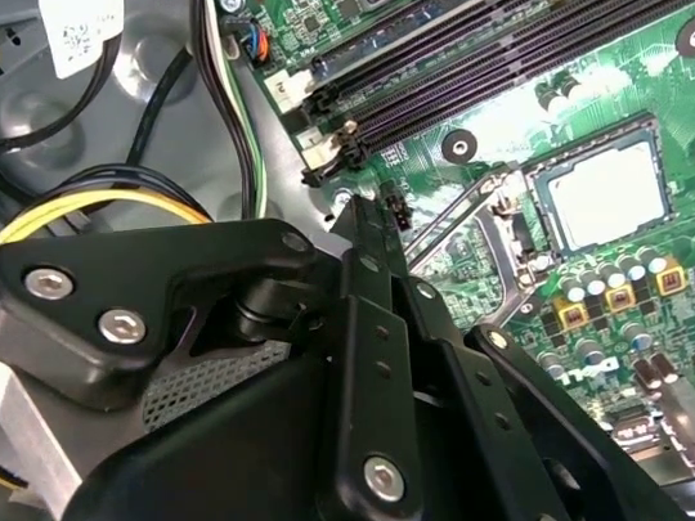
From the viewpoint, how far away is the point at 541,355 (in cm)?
22.2

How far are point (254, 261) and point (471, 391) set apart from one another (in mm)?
48

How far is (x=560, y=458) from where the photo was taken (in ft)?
0.317

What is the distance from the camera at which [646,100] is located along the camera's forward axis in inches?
6.54

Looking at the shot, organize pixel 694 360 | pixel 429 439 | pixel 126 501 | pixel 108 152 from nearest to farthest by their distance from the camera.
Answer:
pixel 126 501
pixel 429 439
pixel 108 152
pixel 694 360

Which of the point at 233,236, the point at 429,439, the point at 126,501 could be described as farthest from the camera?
the point at 233,236

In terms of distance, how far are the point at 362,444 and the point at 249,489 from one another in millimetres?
16

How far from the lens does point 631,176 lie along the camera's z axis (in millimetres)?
173

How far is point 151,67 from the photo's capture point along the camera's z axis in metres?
0.170

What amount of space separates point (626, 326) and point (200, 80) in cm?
19.2

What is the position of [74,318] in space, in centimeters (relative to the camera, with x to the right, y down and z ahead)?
(-3.7, 0.8, 6.7)

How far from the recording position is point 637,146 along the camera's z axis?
0.169m

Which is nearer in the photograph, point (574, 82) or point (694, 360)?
point (574, 82)

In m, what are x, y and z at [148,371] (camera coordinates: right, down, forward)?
(-0.027, 0.015, 0.069)

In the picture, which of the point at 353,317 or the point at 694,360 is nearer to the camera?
the point at 353,317

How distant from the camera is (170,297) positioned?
8.1 centimetres

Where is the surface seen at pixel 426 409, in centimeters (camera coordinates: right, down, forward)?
(1.4, 2.7, 9.2)

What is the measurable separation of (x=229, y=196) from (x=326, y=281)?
0.091 metres

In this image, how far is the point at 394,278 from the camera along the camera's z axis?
0.126 metres

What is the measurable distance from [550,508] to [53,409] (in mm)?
69

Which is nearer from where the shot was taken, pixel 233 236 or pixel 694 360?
pixel 233 236

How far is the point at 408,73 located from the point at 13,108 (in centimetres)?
14.0

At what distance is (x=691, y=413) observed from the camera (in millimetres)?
214
